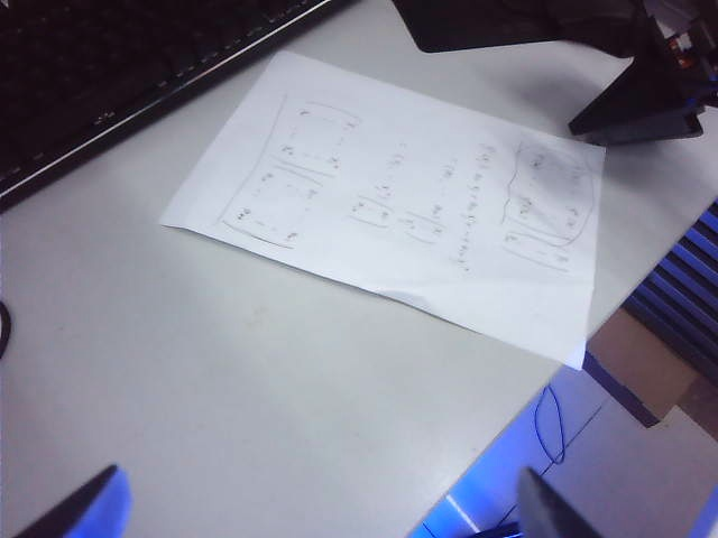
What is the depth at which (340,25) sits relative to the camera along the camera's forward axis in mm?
484

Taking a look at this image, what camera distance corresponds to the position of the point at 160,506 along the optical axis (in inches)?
10.08

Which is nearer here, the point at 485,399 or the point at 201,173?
the point at 485,399

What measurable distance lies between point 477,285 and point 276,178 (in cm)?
16.5

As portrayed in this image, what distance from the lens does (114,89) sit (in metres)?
0.355

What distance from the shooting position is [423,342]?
0.320m

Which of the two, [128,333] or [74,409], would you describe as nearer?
[74,409]

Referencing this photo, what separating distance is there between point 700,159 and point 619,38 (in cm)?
15.2

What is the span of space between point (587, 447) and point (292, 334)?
1.099 meters

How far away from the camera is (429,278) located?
1.136 ft

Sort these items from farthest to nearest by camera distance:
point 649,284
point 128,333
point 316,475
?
point 649,284 > point 128,333 > point 316,475

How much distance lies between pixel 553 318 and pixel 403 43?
29.9cm

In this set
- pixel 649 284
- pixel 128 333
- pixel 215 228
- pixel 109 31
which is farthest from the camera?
pixel 649 284

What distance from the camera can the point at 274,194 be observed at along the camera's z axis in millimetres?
369

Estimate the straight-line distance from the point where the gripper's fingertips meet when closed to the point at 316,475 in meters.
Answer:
0.192

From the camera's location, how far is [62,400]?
0.908ft

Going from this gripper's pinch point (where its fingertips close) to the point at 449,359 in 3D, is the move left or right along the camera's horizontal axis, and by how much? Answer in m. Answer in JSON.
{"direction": "right", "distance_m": 0.060}

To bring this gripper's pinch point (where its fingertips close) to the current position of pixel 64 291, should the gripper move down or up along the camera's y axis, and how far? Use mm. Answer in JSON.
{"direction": "up", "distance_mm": 25}

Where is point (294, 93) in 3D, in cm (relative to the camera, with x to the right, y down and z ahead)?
(-6.2, -14.8, 42.7)

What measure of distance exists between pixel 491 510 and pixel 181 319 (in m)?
0.993

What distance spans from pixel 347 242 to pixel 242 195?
83mm

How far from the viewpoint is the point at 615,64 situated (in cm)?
50.6

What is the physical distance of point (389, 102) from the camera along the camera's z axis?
43.7cm

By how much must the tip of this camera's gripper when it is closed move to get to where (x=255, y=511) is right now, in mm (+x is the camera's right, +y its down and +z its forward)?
(-48, 85, 165)

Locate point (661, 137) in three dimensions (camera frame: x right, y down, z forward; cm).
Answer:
(23.2, -10.6, 40.6)

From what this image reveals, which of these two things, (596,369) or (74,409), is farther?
(596,369)

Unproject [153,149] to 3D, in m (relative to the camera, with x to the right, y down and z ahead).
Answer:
(-0.158, -0.089, 0.376)
